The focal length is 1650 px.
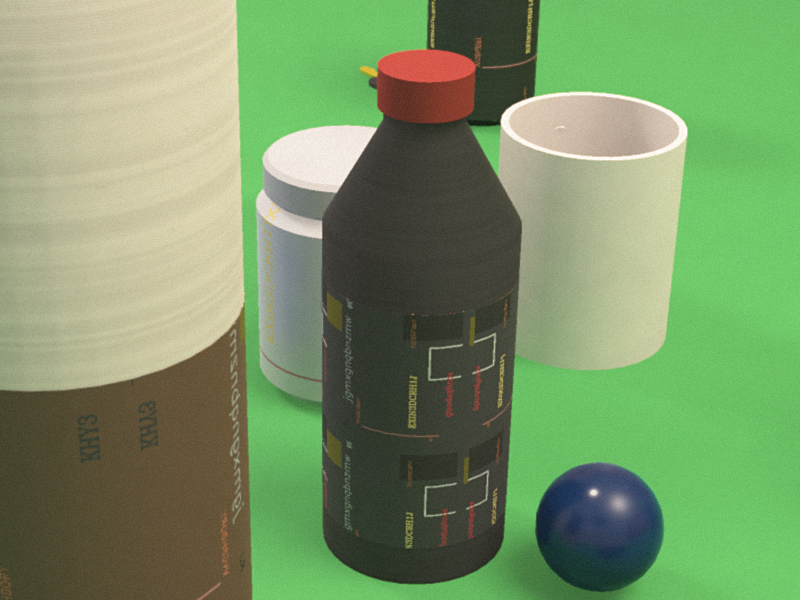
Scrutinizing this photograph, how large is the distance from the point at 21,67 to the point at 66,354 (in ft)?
0.215

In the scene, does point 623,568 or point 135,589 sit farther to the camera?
point 623,568

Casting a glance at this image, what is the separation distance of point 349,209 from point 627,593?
6.37 inches

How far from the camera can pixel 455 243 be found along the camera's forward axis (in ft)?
1.642

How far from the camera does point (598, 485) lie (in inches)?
21.02

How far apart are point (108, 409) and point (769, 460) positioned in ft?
1.096

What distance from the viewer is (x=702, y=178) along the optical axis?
2.852 ft

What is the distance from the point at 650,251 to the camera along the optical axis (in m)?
0.669

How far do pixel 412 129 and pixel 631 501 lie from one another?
0.141 m

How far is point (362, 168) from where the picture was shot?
0.511m

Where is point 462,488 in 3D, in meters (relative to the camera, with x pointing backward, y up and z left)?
(-0.540, -0.062, -0.021)

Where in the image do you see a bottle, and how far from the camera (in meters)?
[418, 335], 0.510 meters

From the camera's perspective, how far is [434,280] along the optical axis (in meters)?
0.501

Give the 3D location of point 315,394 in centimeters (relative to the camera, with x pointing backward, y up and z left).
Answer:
(-64.6, -3.7, 3.3)

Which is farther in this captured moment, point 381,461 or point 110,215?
point 381,461

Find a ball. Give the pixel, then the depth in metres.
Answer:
[599, 527], 0.528 metres

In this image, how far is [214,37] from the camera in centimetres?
35.2

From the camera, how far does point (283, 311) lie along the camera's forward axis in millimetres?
637

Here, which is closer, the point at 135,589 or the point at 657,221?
the point at 135,589
